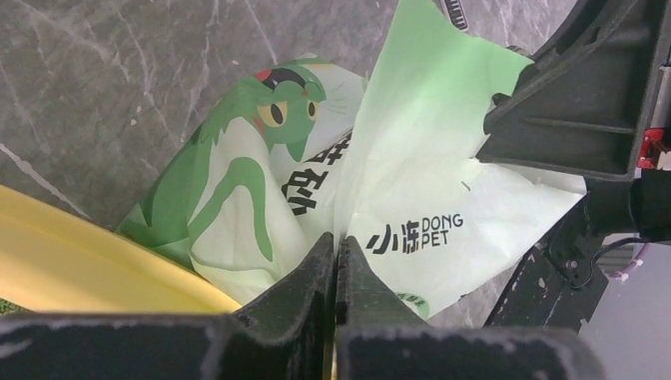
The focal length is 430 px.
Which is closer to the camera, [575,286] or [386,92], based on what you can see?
[386,92]

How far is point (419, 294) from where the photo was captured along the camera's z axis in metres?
0.193

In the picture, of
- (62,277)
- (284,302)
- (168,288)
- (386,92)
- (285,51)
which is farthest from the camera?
(285,51)

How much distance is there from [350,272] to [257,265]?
0.386 feet

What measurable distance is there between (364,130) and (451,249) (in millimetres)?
86

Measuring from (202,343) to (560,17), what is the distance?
64.2 cm

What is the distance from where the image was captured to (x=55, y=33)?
0.310m

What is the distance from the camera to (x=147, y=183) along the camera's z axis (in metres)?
0.324

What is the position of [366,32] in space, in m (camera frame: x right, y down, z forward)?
(0.031, -0.153, 0.418)

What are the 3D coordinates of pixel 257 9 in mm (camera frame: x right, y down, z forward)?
(-67, -155, 374)

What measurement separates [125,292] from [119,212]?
12.6 cm

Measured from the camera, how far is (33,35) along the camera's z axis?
12.01 inches

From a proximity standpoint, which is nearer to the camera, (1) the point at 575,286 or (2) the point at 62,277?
(2) the point at 62,277

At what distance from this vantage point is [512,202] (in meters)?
0.220

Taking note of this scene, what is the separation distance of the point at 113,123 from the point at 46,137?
0.138ft

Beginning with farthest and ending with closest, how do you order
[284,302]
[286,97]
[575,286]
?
[575,286], [286,97], [284,302]

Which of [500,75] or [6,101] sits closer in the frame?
[500,75]

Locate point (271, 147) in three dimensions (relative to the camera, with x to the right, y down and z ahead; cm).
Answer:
(-3.5, -2.3, 23.8)

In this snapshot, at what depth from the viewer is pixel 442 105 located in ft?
0.557

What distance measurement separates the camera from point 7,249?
6.95 inches

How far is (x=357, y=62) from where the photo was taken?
410 millimetres

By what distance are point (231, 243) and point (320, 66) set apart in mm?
127

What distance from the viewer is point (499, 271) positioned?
220mm
